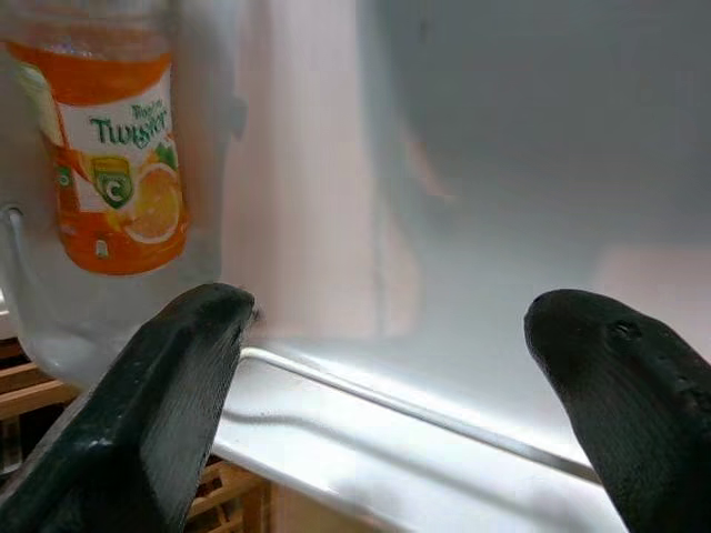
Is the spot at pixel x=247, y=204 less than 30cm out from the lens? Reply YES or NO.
YES
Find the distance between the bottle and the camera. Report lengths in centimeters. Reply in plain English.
It's about 17.7cm away.
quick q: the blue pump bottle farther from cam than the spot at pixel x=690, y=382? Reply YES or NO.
The camera can't see the blue pump bottle from here.
